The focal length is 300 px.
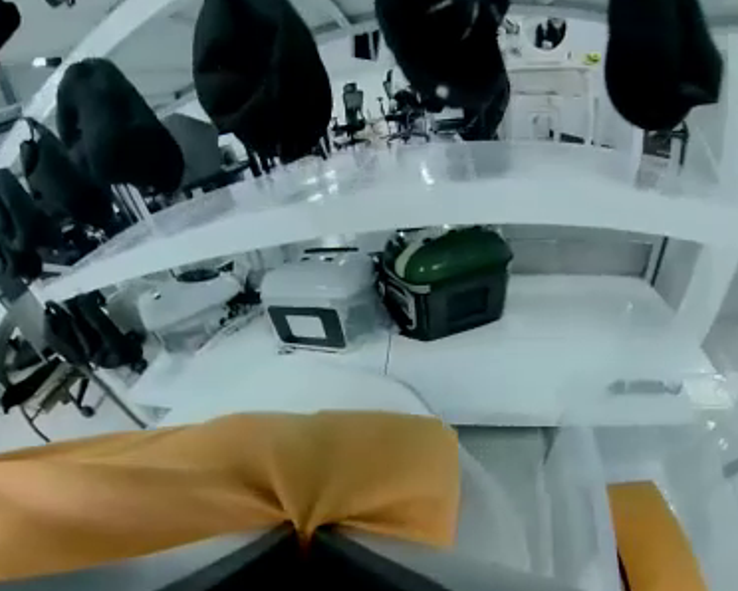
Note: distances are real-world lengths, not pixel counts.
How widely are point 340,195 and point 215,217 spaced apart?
242 mm

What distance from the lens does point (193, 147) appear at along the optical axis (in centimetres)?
145.6

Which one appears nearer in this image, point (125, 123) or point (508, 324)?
point (125, 123)

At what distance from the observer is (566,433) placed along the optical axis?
0.577m

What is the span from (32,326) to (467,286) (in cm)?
164.9

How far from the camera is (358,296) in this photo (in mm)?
787

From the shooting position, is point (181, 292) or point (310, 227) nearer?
point (310, 227)

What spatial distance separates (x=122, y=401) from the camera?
82.5 centimetres

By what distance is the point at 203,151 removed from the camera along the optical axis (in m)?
1.496

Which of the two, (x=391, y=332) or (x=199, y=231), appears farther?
(x=391, y=332)

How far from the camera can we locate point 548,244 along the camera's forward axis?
1.000 meters

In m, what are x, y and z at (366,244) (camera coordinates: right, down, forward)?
(-0.008, -0.167, 1.018)

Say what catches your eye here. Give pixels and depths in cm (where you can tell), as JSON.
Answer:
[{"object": "pillow", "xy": [177, 472]}, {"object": "green-lidded box", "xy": [445, 282], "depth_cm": 73.9}]

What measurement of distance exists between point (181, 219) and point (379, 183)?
432 millimetres

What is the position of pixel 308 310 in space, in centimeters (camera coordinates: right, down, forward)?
(-15.7, 3.6, 78.0)

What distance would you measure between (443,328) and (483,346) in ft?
0.369

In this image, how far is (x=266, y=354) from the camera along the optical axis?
87.7 cm

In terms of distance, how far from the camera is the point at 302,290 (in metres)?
0.769
